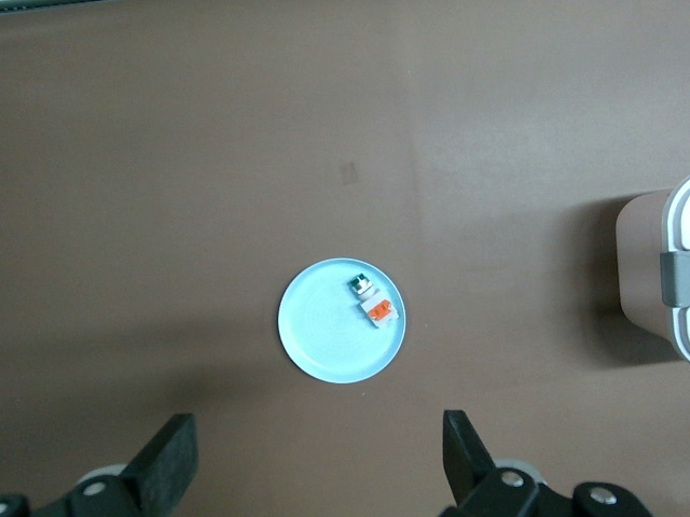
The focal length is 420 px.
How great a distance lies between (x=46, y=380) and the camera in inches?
24.52

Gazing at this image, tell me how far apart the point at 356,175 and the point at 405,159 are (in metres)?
0.07

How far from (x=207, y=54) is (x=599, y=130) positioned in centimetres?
57.8

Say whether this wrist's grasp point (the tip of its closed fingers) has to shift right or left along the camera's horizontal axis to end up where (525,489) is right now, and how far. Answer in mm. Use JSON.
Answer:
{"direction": "right", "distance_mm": 53}

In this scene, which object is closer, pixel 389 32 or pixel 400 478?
pixel 389 32

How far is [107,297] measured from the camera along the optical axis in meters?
0.61

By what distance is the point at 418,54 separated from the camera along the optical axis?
23.39 inches

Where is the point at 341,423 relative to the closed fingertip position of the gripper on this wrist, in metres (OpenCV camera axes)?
(-0.001, 0.182, 0.469)

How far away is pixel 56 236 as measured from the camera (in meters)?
0.61

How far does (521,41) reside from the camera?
1.950ft

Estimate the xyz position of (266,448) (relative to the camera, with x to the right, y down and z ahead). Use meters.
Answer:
(-0.125, 0.283, 0.635)

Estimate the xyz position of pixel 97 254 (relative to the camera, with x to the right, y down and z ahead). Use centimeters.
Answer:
(-37.0, -1.3, 61.0)

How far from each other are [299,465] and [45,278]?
1.546 ft

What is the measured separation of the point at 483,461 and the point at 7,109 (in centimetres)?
76.2

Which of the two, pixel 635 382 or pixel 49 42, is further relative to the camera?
pixel 635 382

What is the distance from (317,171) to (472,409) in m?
0.43

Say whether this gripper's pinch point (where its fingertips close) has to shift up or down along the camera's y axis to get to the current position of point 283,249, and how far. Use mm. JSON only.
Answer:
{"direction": "up", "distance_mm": 83}

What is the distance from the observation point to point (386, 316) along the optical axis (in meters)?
0.60

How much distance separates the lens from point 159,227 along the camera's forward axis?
23.94 inches

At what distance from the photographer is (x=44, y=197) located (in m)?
0.60

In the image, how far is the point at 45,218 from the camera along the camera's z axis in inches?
23.82

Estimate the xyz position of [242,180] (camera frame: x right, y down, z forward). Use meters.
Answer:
(-0.155, -0.120, 0.605)

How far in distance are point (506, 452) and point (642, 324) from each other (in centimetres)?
27.3

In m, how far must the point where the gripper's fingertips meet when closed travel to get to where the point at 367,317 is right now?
0.45
